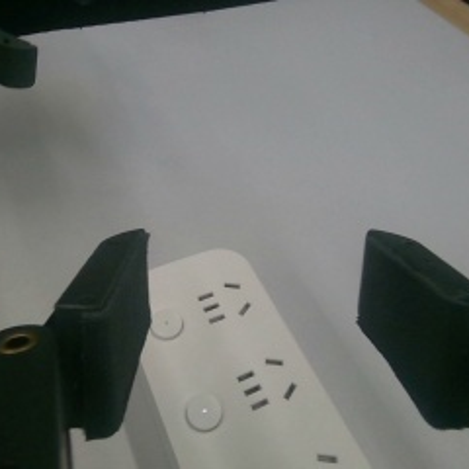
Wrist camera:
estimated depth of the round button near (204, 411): 0.17 m
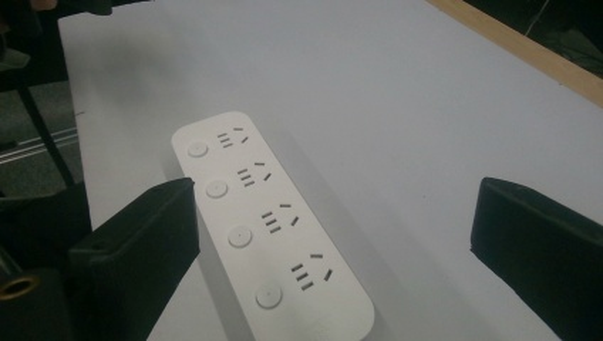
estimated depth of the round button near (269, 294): 0.18 m
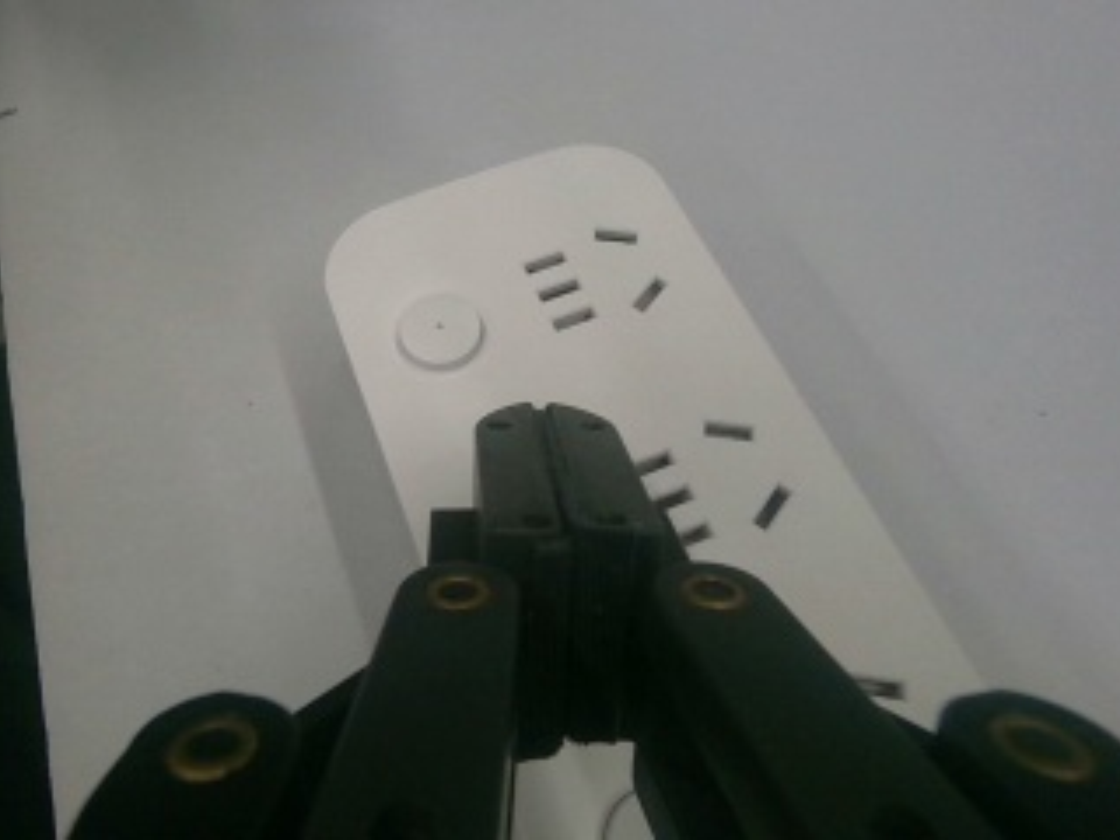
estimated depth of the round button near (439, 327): 0.13 m
